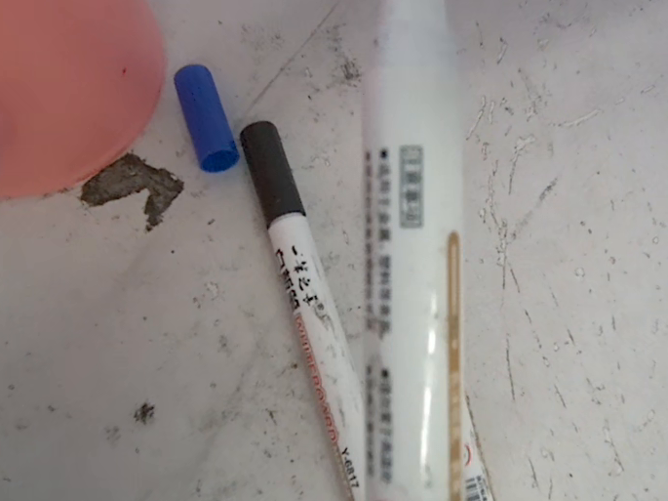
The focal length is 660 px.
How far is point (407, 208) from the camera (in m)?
0.087
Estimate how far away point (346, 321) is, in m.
0.224
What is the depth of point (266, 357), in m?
0.216
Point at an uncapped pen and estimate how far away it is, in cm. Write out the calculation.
Pixel: (412, 315)
Edges: (365, 384), (460, 382)
Apparent size = √((460 - 365)² + (384 - 382)²) = 95 px
True size ≈ 1.3 cm
Distance = focal length × true size / apparent size = 660 × 1.3 / 95 = 9.0 cm
